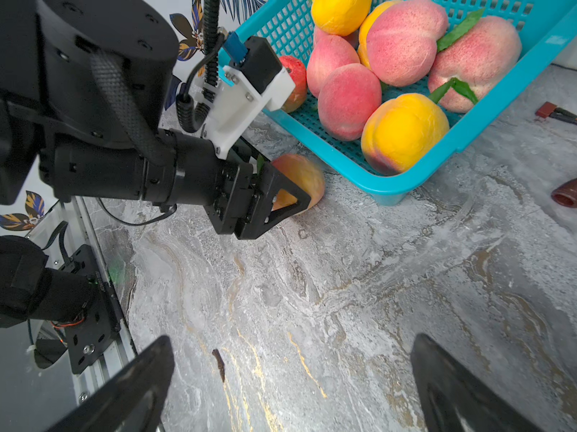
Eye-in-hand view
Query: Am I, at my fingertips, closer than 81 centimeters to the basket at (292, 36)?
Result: Yes.
